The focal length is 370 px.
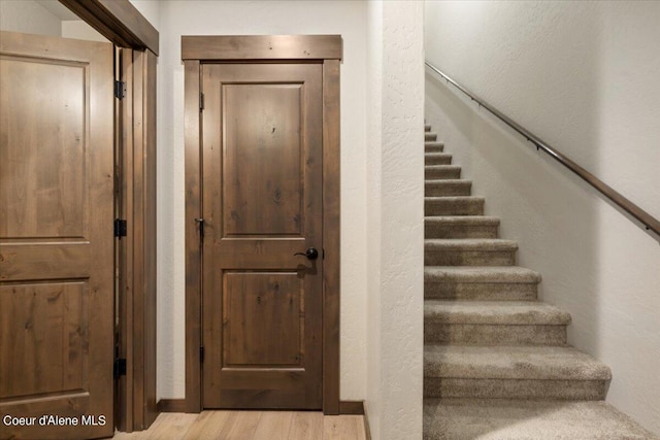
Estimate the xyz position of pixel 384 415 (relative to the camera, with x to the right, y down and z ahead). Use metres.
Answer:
(0.22, 0.79, 1.50)

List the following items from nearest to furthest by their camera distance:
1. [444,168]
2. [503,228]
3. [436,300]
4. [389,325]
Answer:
1. [389,325]
2. [436,300]
3. [503,228]
4. [444,168]

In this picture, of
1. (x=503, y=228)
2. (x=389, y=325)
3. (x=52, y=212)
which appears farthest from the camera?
(x=503, y=228)

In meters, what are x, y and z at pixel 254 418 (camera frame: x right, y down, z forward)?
(-0.44, 1.16, 2.18)

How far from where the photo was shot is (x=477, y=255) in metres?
2.63

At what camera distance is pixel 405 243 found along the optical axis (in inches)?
58.0

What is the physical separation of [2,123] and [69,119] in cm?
29

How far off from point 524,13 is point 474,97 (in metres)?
0.70

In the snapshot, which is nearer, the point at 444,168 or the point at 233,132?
the point at 233,132

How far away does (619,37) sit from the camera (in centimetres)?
186

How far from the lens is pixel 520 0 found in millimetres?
2670

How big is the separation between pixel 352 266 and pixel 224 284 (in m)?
0.79

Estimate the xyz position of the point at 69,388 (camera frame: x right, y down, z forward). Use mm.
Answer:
(-1391, 903, 1995)

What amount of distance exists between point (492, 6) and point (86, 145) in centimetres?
316

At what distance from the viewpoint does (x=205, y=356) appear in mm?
2266

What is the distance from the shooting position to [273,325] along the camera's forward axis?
2.27 m

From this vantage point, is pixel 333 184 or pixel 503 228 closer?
pixel 333 184

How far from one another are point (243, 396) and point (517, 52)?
118 inches

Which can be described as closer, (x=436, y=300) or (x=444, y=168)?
(x=436, y=300)

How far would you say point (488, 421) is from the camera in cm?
176

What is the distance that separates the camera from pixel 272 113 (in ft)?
7.46

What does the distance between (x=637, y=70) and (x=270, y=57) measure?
74.1 inches

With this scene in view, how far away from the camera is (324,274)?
89.0 inches
